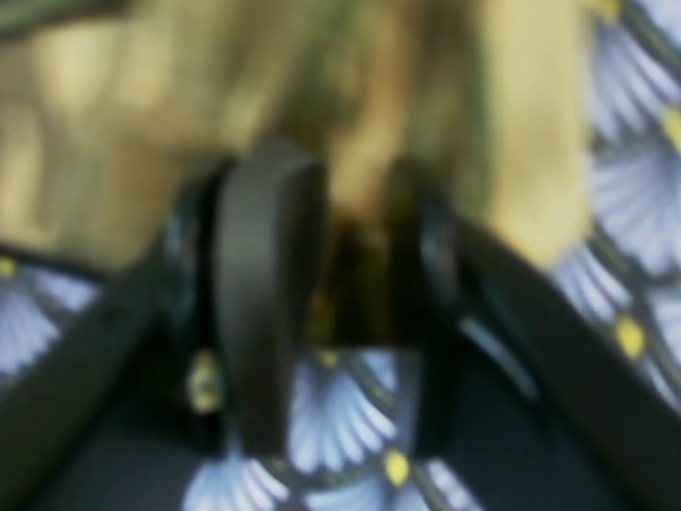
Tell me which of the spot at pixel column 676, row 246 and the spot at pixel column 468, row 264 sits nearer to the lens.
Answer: The spot at pixel column 468, row 264.
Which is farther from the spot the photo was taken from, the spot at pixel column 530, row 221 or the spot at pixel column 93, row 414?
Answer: The spot at pixel column 530, row 221.
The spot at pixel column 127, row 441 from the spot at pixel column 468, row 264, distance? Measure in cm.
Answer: Roughly 4.5 cm.
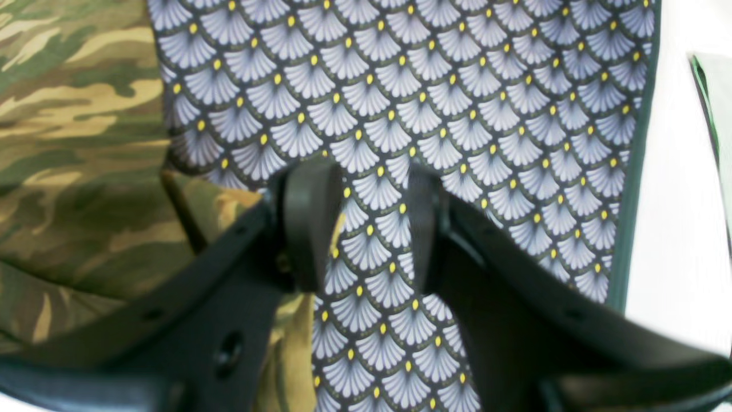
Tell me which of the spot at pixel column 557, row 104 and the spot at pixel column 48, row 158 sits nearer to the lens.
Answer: The spot at pixel column 48, row 158.
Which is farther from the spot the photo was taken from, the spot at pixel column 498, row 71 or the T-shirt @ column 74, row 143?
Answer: The spot at pixel column 498, row 71.
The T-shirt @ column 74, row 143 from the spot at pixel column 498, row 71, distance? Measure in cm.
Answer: Roughly 26.6 cm.
